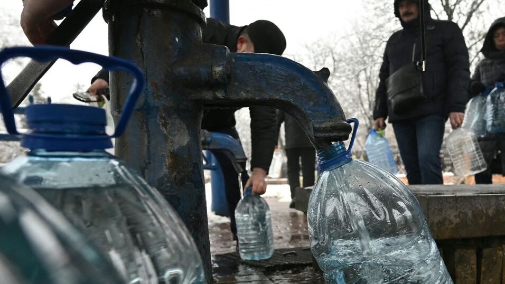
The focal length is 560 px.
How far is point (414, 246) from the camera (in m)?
0.848
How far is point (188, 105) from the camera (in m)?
0.593
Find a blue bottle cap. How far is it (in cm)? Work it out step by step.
Pixel: (65, 128)
Edge pixels: (27, 126), (104, 130)
Apparent size = sqrt((104 - 27)^2 + (130 - 126)^2) = 77 px
Physical size: about 5.2 cm
Depth = focal length * physical size / apparent size = 560 * 5.2 / 77 = 37.8 cm
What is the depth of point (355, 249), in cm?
82.3
